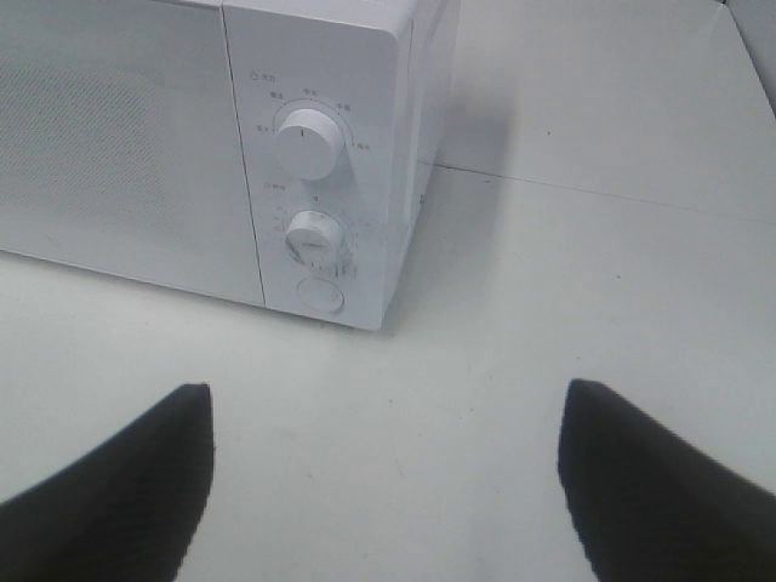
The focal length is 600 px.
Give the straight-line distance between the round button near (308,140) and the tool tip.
24 cm

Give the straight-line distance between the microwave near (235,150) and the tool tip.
29 cm

